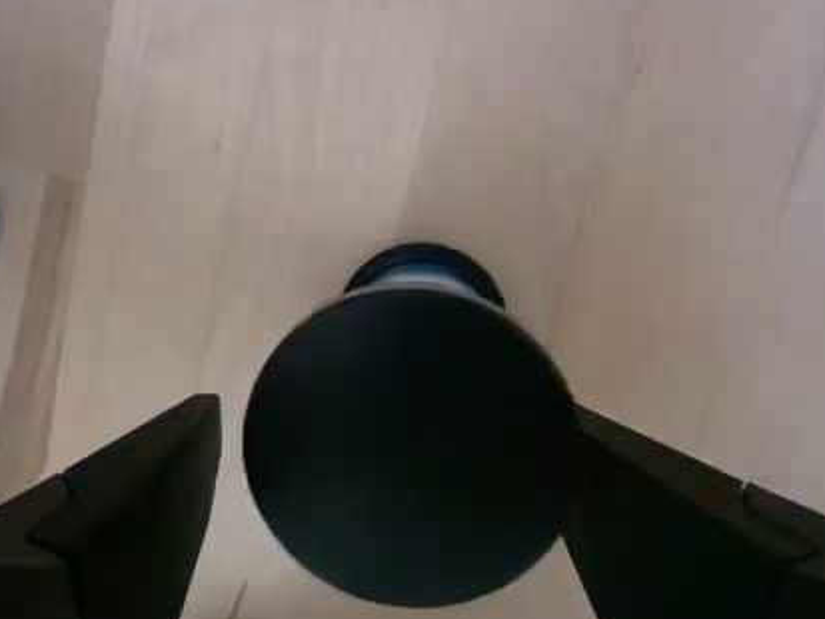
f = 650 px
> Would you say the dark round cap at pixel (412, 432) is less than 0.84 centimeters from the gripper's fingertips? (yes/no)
no
